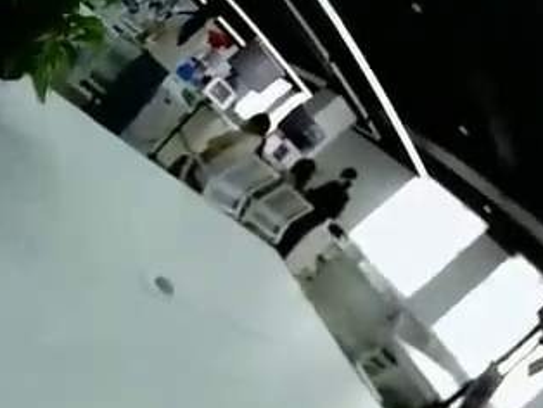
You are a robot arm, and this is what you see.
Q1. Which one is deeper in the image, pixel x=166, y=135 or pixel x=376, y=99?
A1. Pixel x=376, y=99

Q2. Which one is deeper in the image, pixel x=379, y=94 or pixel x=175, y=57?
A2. Pixel x=379, y=94

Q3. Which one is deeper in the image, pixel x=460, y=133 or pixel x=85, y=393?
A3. Pixel x=460, y=133

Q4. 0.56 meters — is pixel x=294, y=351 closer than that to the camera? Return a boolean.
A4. False

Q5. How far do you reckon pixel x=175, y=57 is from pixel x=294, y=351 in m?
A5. 2.41 meters

